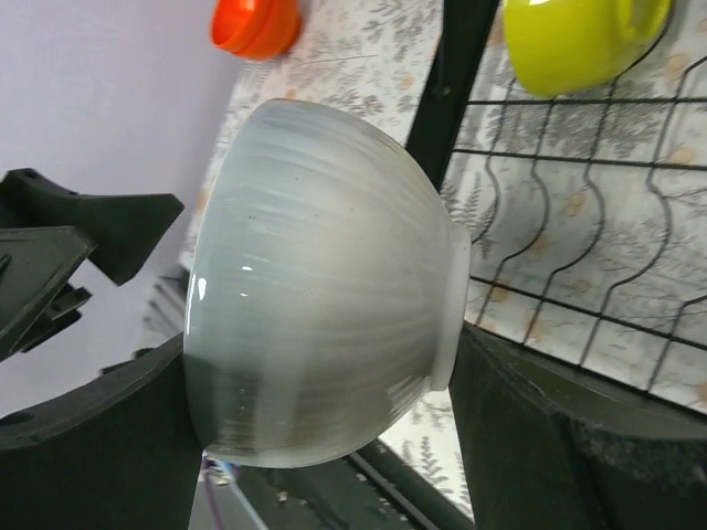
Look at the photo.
Please identify which of the spot at column 43, row 34 and the spot at column 492, row 91 is nearest the camera.
the spot at column 492, row 91
Please determine how far apart the spot at column 514, row 60 and the spot at column 508, row 488 are. Give it in centimeters. A rough figure will do.
24 cm
dist the spot at column 412, row 336 to the spot at column 43, row 34? Give it in centimeters. A rough figure will do.
67 cm
